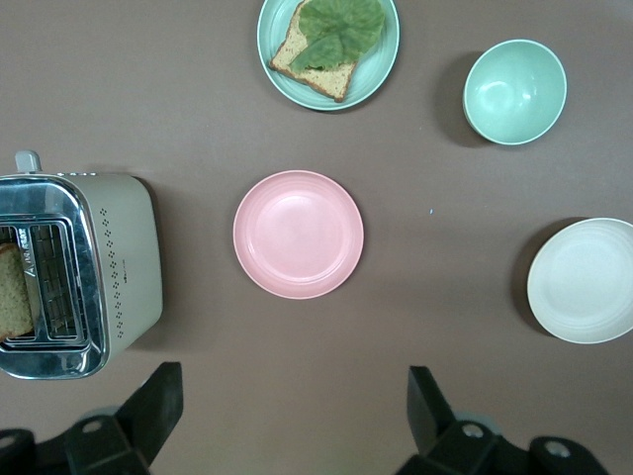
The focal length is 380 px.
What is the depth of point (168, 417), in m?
0.138
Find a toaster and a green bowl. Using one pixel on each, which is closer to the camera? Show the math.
Toaster: pixel (82, 228), depth ≈ 43.8 cm
Green bowl: pixel (515, 89), depth ≈ 53.9 cm
Depths: 43.8 < 53.9
Closer to the camera: toaster
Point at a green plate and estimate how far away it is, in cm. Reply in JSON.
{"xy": [374, 66], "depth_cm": 54.7}
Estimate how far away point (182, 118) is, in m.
0.577
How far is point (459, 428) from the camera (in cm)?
10.9
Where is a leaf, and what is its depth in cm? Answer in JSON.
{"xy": [341, 30], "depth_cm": 52.0}
